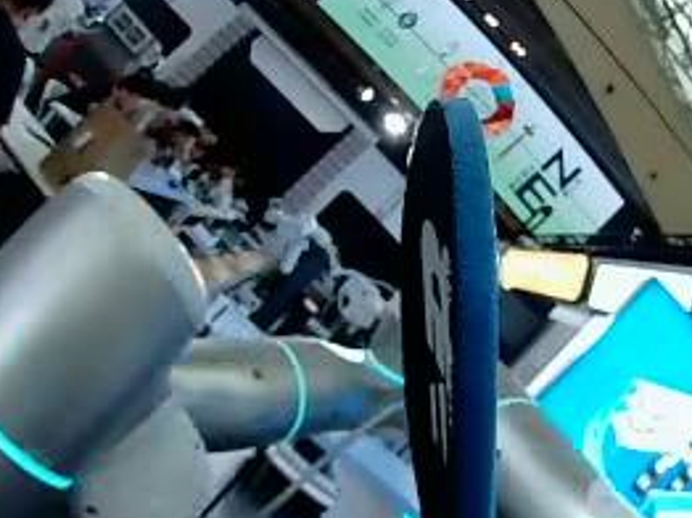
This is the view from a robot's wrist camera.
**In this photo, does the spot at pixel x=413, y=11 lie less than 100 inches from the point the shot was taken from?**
nope

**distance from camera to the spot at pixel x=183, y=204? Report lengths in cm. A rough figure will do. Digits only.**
428

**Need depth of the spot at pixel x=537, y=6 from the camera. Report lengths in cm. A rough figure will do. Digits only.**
610

